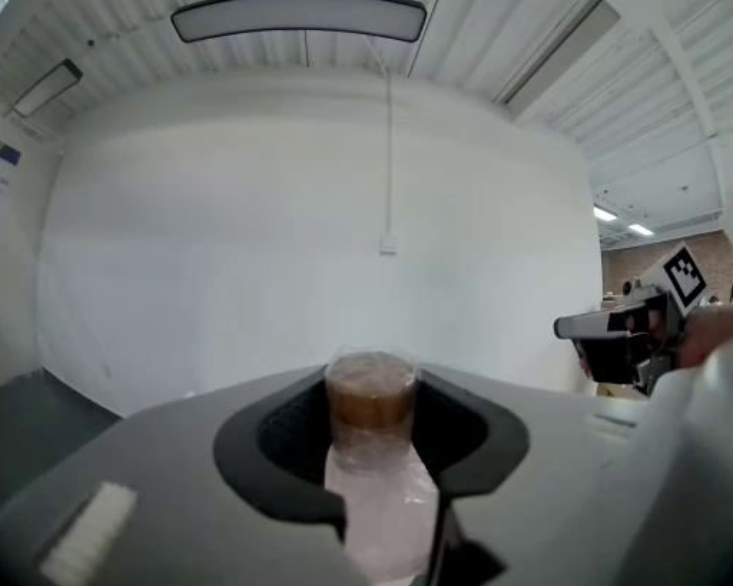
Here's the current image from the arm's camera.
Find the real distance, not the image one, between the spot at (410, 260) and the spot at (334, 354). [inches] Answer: Approximately 24 in.
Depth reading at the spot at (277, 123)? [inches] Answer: Roughly 40 in.
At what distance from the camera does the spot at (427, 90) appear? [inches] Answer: It's about 45 in away.
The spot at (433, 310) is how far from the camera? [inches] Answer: The camera is 45 in from the spot at (433, 310).
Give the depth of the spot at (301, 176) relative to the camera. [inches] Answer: Somewhere near 41 in.
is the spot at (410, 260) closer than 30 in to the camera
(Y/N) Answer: N
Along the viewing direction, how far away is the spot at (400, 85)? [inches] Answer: I'd say 44 in.
